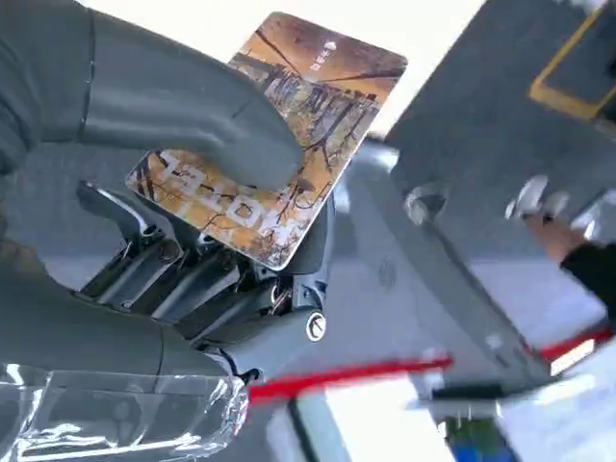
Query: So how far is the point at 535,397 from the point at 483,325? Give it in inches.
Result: 9.7 inches
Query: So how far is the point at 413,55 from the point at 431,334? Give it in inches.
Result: 37.5 inches
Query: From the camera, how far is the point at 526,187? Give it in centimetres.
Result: 226.5 centimetres
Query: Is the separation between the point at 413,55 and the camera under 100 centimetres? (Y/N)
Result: Y
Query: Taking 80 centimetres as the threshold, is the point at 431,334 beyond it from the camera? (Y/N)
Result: Y
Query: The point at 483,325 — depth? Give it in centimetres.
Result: 123.6 centimetres
